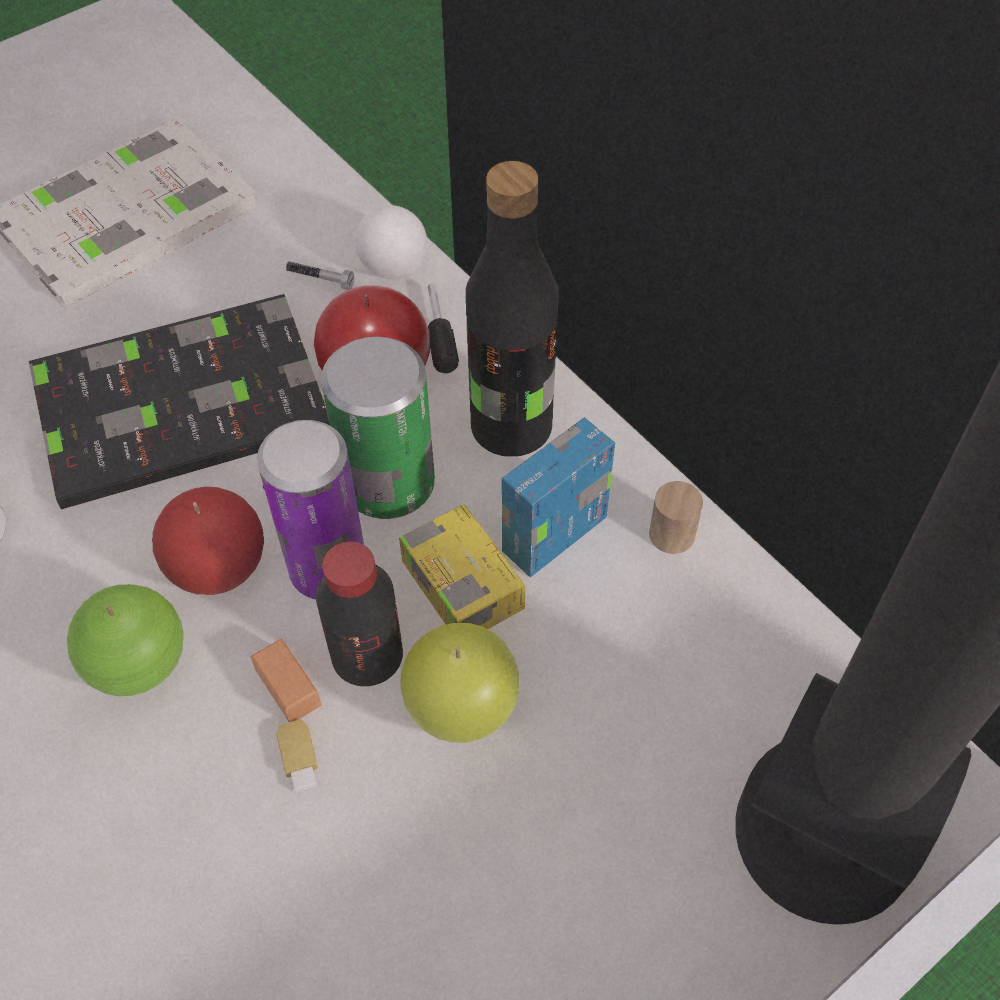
Prompt: What distance separates the bottle at (511, 321) from the book at (172, 399)?
Response: 28.4 cm

Prompt: The box at (556, 496) nearer to the lens than the surface at (22, 187)? Return a boolean.
Response: true

Prompt: Of the book at (172, 399) and the bottle at (511, 321), is the latter farther from the camera? Return a boolean.
Response: false

Prompt: Give me the range from the camera to the plug at (297, 754).
Response: 75.2 cm

Prompt: Q: distance between the surface at (586, 454) and the box at (556, 496)?
Response: 3.3 cm

Prompt: I want to know how far the surface at (586, 454) is from the camera.
Response: 78.1 cm

